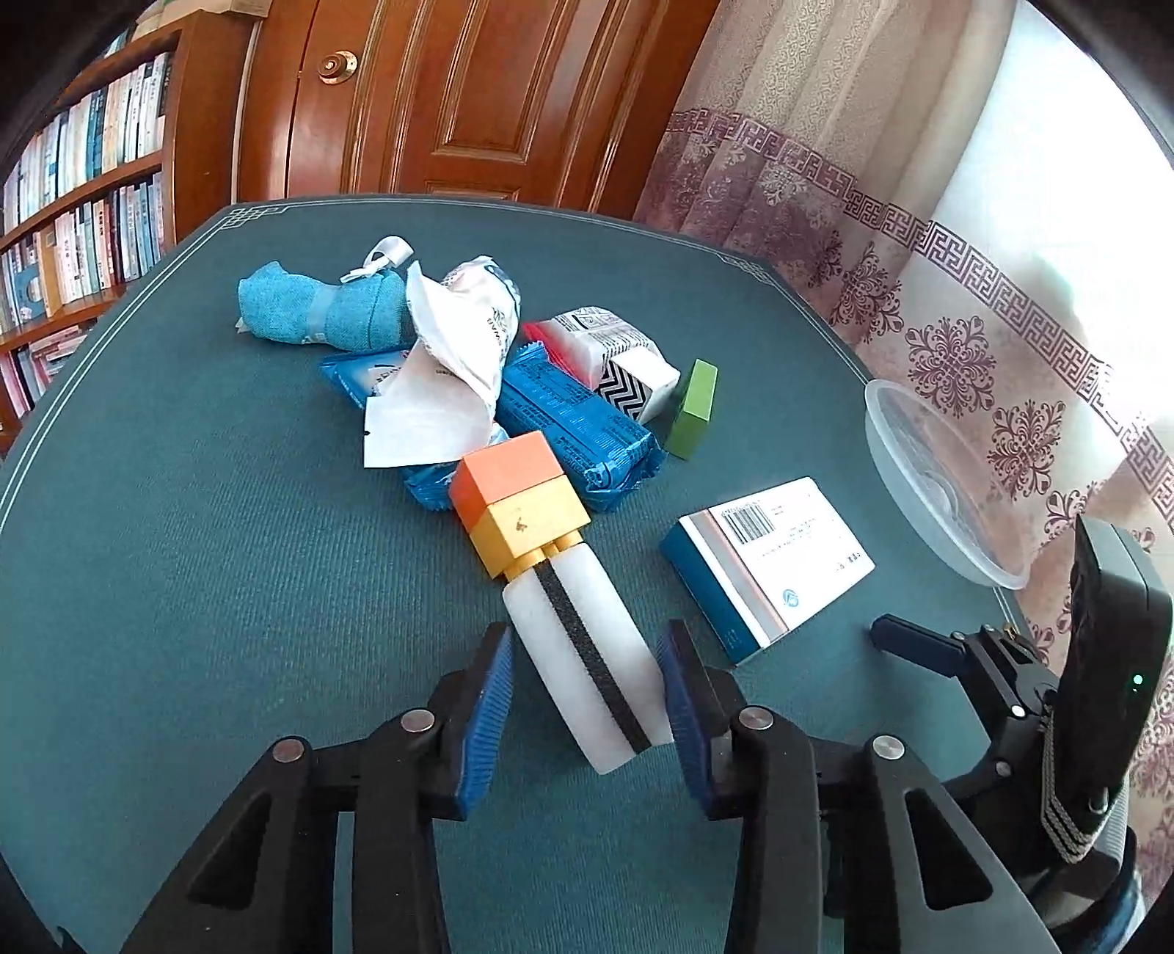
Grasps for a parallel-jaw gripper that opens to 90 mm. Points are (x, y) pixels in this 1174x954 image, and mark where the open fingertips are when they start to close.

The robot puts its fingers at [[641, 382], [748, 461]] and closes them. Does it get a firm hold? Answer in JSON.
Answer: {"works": false, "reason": "blocked"}

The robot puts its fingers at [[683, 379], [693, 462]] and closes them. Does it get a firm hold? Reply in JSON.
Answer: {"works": true}

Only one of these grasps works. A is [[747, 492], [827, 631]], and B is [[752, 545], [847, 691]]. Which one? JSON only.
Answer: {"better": "A", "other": "finger_hits_object"}

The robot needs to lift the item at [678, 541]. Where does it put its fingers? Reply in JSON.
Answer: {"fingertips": [[725, 495], [821, 637]]}

